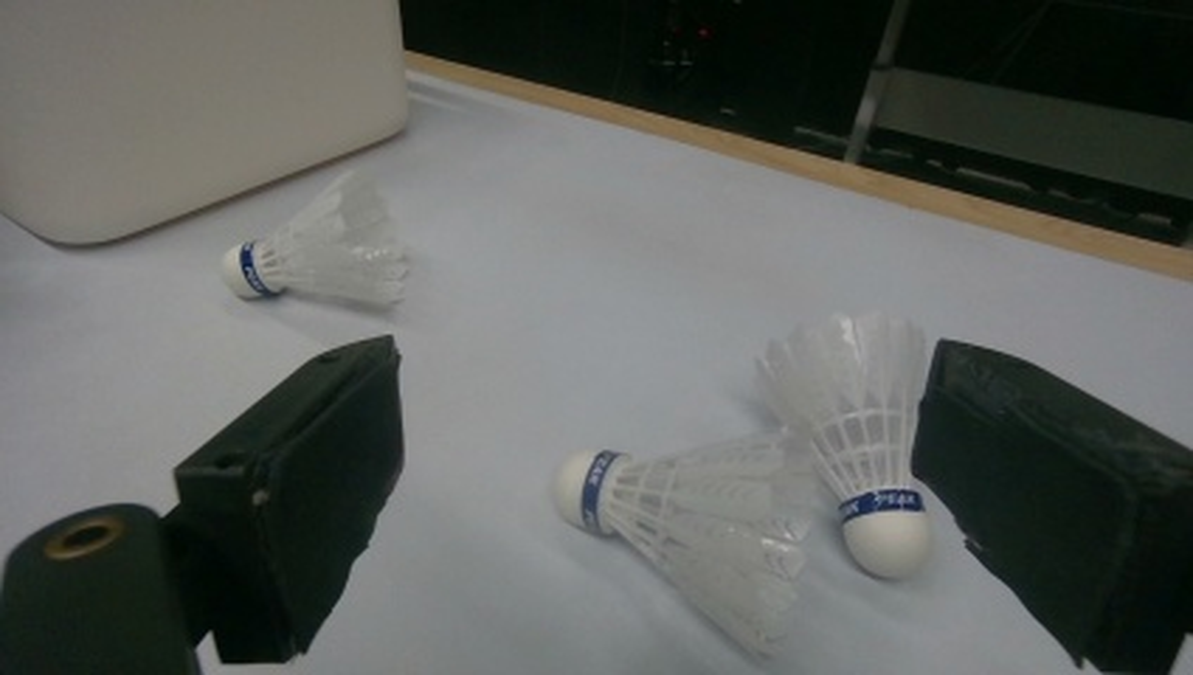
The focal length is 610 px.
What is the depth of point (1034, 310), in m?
0.323
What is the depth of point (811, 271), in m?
0.341
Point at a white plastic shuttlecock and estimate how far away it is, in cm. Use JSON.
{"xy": [842, 372], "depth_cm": 20.6}
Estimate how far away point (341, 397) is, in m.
0.076
